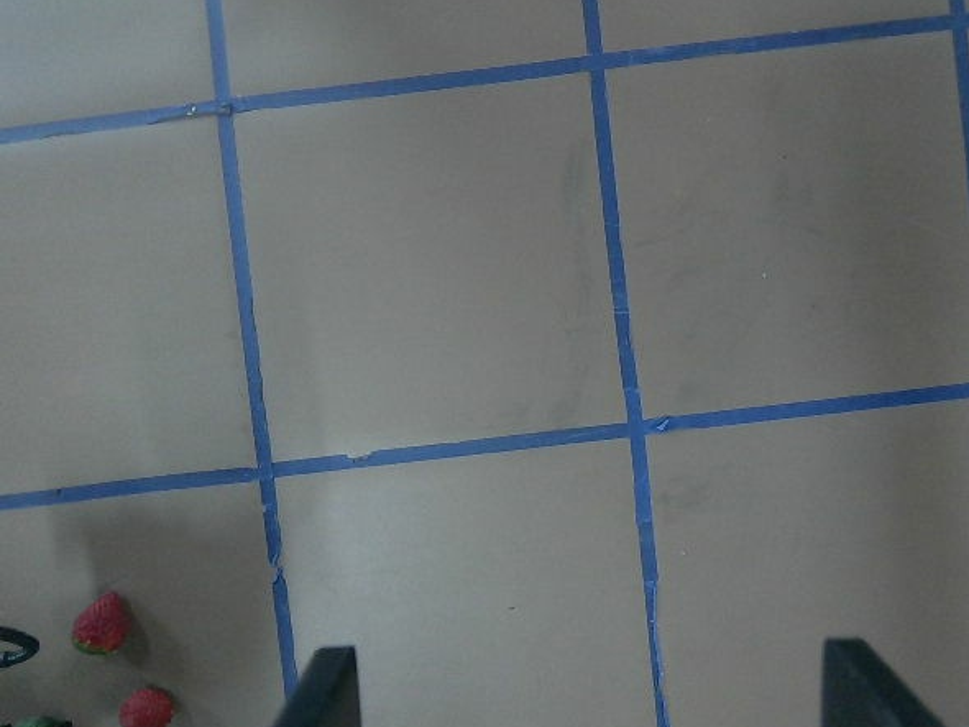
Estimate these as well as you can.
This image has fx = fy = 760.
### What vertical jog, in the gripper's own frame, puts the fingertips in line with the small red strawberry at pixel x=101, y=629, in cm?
12.7 cm down

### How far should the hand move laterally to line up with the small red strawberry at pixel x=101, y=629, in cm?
28.2 cm left

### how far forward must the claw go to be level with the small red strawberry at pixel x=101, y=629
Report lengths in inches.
approx. 11.8 in

